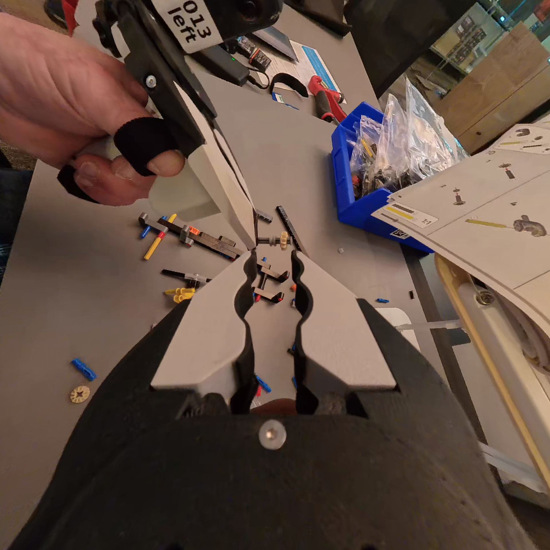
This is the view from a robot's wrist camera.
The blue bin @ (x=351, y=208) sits 38.3 centimetres from the camera.
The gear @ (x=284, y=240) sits 15.2 centimetres from the camera.
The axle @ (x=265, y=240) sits 15.3 centimetres from the camera.
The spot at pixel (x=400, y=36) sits 81.4 centimetres from the camera.
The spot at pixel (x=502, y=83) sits 222.0 centimetres from the camera.
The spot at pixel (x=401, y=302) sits 42.1 centimetres from the camera.
